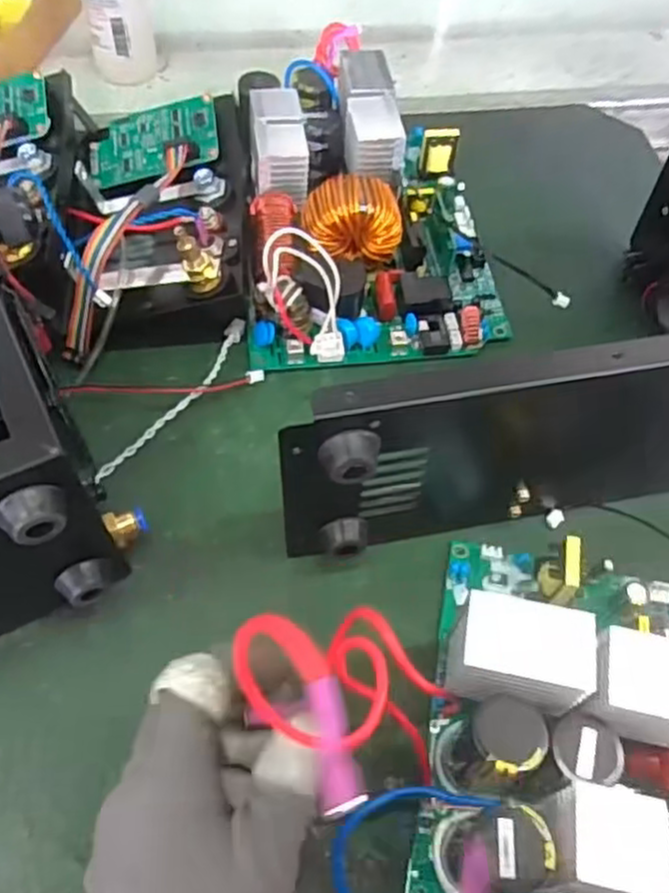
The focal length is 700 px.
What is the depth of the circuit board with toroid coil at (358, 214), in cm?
47.6
